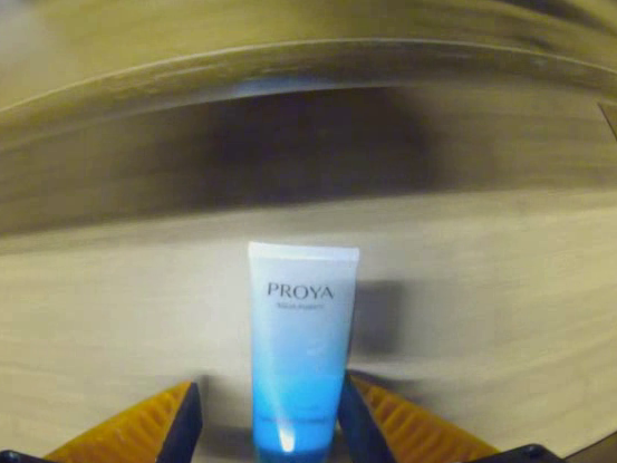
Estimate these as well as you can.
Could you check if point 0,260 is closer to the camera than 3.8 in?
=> No.
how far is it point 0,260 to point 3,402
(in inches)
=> 4.2 in.
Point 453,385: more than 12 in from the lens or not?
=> No.
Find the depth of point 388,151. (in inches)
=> 6.7 in.
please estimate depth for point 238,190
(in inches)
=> 6.6 in.
